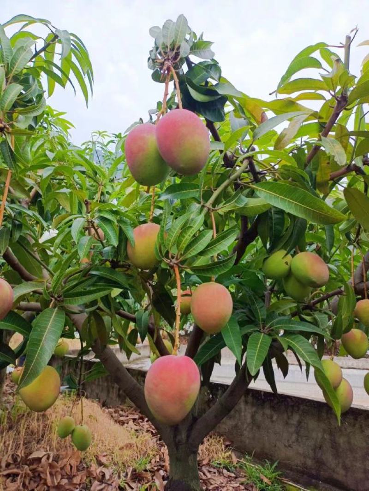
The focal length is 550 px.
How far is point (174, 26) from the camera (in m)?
1.079
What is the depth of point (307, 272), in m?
1.243
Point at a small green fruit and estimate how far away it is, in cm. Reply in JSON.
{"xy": [295, 288], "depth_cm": 133.1}
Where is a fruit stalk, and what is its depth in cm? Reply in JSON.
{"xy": [177, 309], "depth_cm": 93.8}
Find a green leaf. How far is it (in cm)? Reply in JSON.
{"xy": [298, 202], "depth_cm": 107.3}
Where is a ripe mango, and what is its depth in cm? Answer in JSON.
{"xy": [211, 306], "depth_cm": 102.7}
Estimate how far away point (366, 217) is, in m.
1.250
